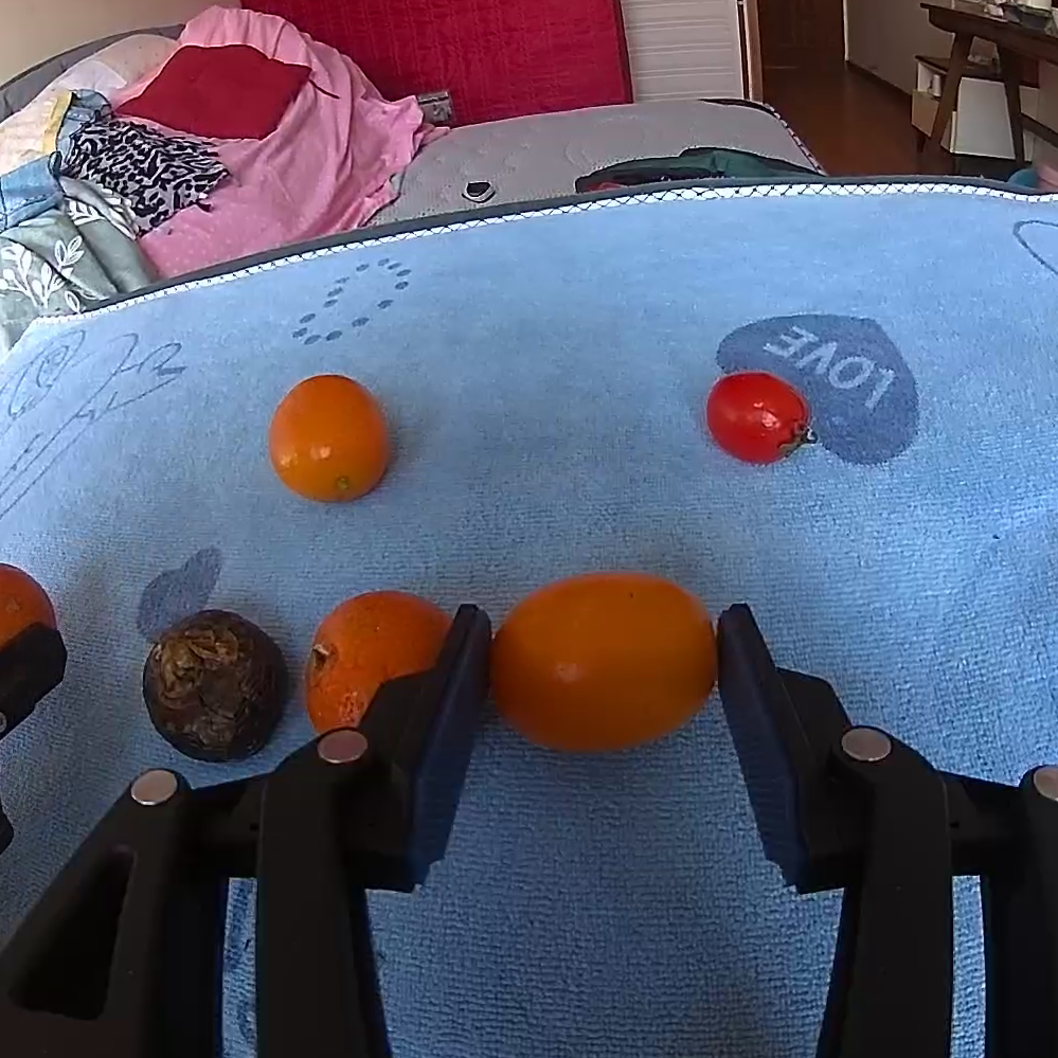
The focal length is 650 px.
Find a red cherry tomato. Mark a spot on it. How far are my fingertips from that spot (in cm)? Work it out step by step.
Where the fingertips would meet: pixel (603, 640), depth ≈ 12.9 cm
Red cherry tomato: pixel (757, 417), depth ≈ 16.4 cm
Ahead = object depth - fingertip depth = 16.4 - 12.9 = 3.5 cm
Right of the fingertips ≈ 4.0 cm
Down from the fingertips ≈ -4.7 cm
Straight-line distance = √(ahead² + right² + down²) = √(3.5² + 4.0² + (-4.7)²) = 7.1 cm
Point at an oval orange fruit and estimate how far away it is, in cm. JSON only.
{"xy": [604, 646], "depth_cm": 10.6}
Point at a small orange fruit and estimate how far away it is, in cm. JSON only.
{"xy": [330, 434], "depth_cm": 17.0}
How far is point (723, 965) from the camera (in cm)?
9.1
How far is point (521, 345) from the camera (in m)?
0.234
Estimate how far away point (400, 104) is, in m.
1.731
